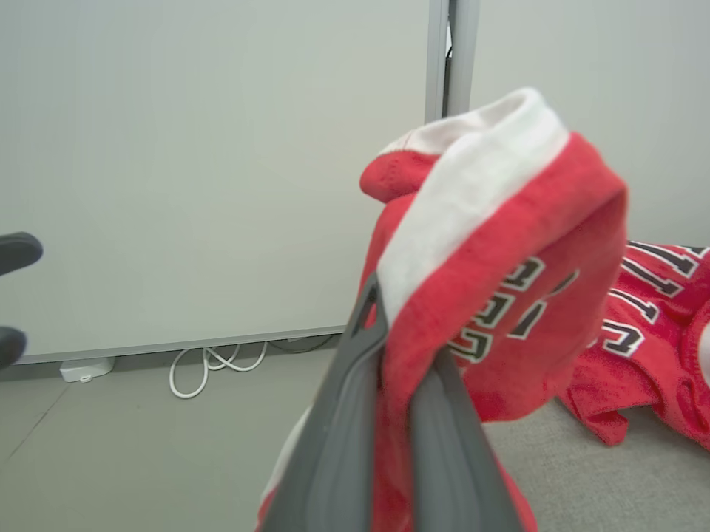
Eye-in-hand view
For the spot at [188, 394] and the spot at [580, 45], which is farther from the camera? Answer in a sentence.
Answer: I'd go with the spot at [188, 394].
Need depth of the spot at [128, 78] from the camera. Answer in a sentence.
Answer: Its depth is about 0.556 meters.
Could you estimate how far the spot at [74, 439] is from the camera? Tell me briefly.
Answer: 0.694 meters from the camera.
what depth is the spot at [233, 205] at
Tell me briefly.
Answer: Looks like 0.660 meters.
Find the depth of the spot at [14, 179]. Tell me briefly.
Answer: 0.614 meters.
